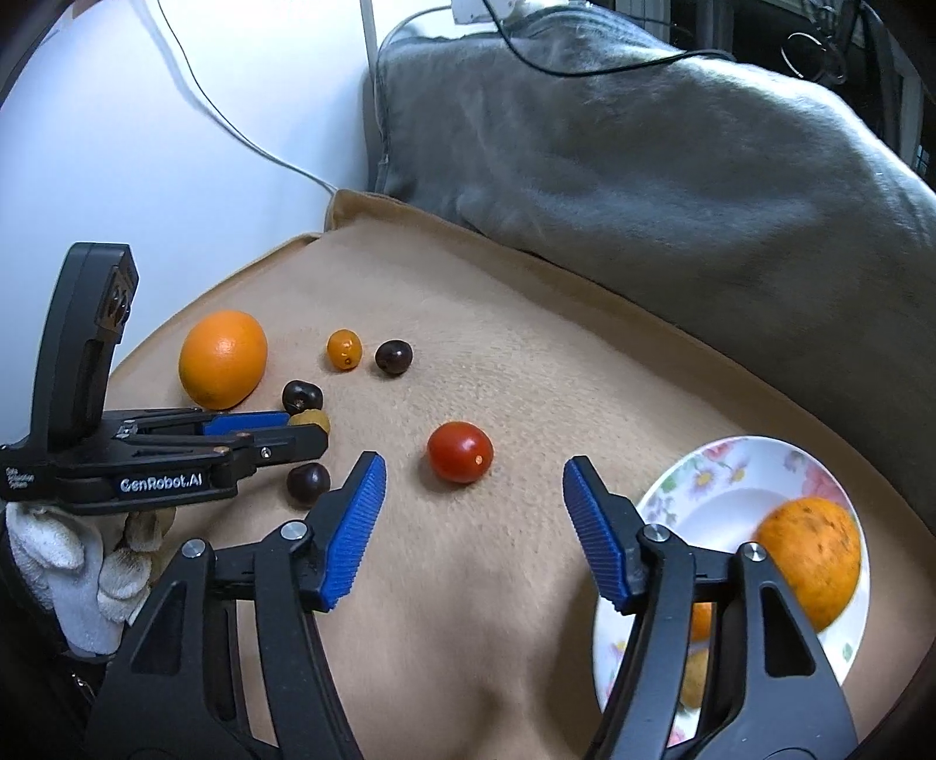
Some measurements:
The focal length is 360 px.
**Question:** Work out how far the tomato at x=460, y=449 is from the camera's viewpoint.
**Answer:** The camera is 0.167 metres from the tomato at x=460, y=449.

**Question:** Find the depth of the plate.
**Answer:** I'd say 0.142 metres.

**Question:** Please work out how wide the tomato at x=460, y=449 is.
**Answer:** About 0.032 metres across.

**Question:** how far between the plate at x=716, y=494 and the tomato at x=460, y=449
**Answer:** The distance is about 0.133 metres.

